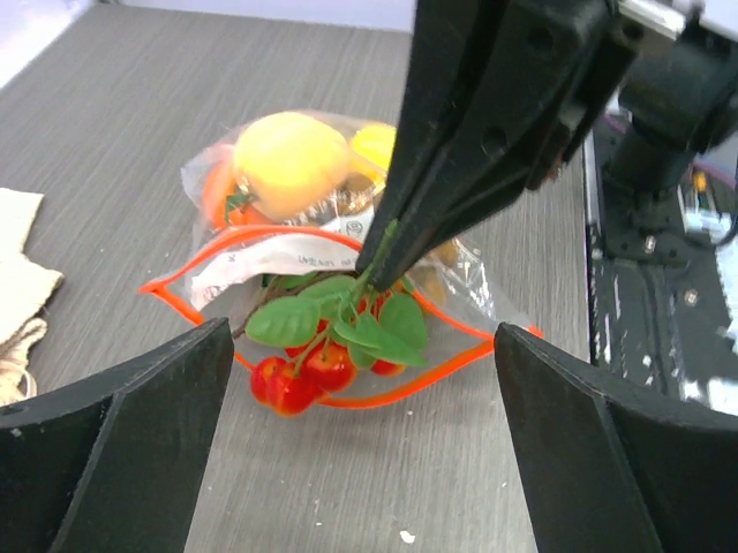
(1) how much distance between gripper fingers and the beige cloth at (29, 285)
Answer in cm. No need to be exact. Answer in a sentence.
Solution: The beige cloth at (29, 285) is 36 cm away.
